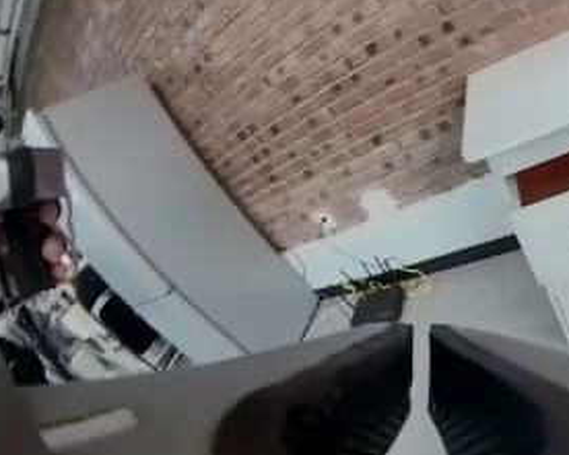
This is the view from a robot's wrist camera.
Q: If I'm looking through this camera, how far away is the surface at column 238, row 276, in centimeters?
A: ~153.8 centimeters.
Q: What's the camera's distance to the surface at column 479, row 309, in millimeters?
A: ~1008 millimeters.
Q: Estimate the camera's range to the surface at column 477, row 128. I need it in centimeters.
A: ~45.6 centimeters.
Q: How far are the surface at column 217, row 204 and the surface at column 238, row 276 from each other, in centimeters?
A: ~34.6 centimeters.
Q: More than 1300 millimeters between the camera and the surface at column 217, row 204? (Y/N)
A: Y.
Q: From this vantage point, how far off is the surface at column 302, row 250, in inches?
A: ~66.6 inches.
